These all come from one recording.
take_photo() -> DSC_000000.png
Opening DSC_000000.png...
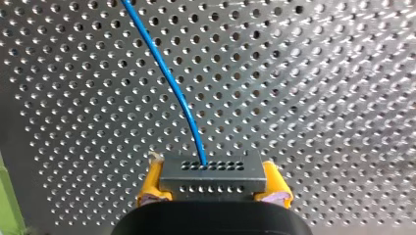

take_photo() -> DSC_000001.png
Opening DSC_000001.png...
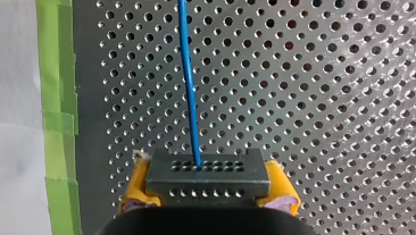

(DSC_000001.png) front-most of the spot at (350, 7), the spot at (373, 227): the spot at (350, 7)
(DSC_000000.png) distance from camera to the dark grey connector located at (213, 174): 114 millimetres
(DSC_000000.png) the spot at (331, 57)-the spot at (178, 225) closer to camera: the spot at (178, 225)
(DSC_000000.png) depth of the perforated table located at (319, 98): 311 millimetres
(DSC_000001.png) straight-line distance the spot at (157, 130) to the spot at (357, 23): 231 millimetres
